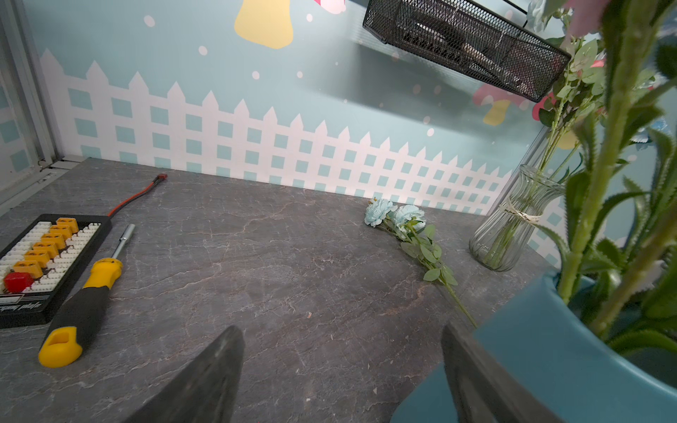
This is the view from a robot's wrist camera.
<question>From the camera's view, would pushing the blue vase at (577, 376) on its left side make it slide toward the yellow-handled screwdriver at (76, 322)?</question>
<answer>No</answer>
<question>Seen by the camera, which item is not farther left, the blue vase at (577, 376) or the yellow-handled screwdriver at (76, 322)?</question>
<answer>The blue vase</answer>
